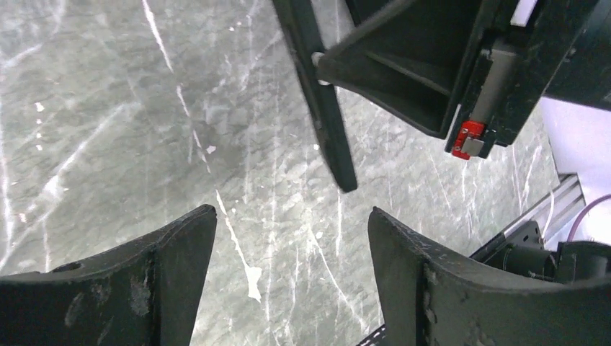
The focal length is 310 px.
[request] what is distance of the table seen at x=108, y=108 to the camera
Give it in metres.
[reply] I'd estimate 0.252m.
[request] I need to know: is the spot at pixel x=279, y=254 over 0.51m from the camera? Yes or no?
[reply] no
[request] How far does the table seen at x=108, y=108 sit from the spot at pixel x=206, y=109? Give it in metres.
[reply] About 0.078m.
[request] Is the spot at pixel x=78, y=89 nearer the camera than the spot at pixel x=284, y=18, or is it the reverse?
[reply] The nearer one is the spot at pixel x=284, y=18.
